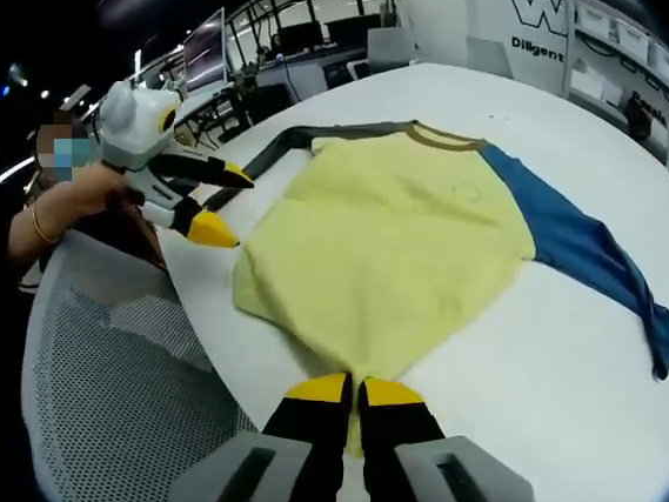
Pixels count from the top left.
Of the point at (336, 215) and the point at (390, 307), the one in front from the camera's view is the point at (390, 307).
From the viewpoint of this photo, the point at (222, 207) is 34.0 cm away.
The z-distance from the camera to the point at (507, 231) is 20.2 cm.
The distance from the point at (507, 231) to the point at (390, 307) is 14.9 cm.
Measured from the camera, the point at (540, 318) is 14.5 cm away.
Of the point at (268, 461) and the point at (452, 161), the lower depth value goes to the point at (268, 461).
